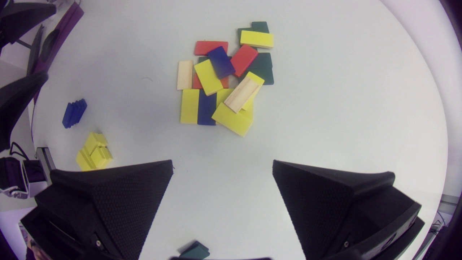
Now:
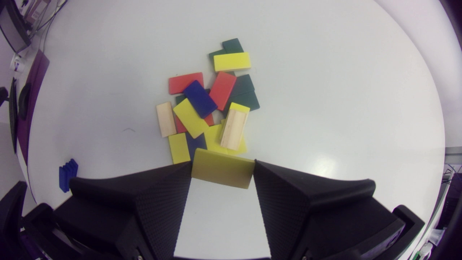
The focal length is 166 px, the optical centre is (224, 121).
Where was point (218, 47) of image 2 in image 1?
[247, 25]
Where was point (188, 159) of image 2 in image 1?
[196, 112]
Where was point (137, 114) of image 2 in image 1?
[159, 66]
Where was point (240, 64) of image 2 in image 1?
[264, 42]
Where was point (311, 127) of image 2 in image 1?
[318, 115]
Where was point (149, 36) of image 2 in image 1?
[187, 5]
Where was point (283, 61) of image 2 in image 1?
[303, 50]
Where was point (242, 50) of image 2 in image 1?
[268, 32]
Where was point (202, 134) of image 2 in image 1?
[215, 93]
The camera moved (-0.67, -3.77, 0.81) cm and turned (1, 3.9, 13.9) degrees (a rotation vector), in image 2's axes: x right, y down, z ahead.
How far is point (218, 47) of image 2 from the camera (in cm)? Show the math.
In image 1: (247, 25)
Lens distortion: too large to triangulate
Depth ~ 19.7 cm
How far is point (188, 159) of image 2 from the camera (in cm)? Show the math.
In image 1: (196, 112)
Lens distortion: small
Without the rotation = (196, 112) rotated by (-1, -3.9, -13.9) degrees = (183, 123)
Parallax in y = 123 - 159 = -36 px
Pixels from centre = 123 - 121 = 2 px
Depth = (focal length * move down - pixels from centre * move ahead) / parallax = (166 * (-3.77) - 2 * 0.81) / (-36) = (-625.82 - 1.62) / (-36) = -627.44 / (-36) = 17.4 cm
